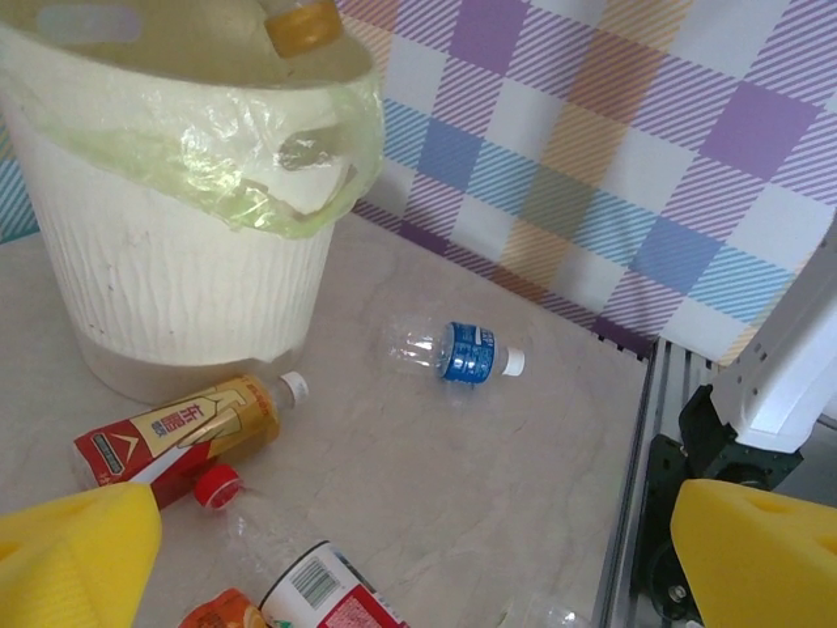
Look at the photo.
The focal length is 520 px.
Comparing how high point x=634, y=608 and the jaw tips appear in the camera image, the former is lower.
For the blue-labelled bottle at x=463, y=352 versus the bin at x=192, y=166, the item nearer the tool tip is the bin.
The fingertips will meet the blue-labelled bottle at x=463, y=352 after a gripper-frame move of 5.5 cm right, 19.8 cm down and 39.9 cm forward.
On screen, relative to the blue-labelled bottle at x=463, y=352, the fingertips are lower.
